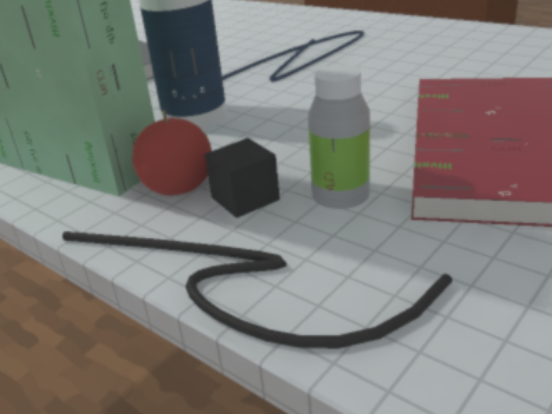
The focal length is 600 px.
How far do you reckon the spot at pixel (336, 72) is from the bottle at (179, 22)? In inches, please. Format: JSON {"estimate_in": 7.1}
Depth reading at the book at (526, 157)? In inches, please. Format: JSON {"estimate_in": 17.0}
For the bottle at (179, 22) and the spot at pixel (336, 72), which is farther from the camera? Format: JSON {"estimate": "bottle at (179, 22)"}
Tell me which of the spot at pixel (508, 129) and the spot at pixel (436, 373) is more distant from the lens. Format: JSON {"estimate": "spot at pixel (508, 129)"}
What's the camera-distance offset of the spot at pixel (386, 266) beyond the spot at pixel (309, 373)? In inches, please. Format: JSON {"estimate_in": 2.6}
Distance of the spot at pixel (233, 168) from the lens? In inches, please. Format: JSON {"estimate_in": 16.3}
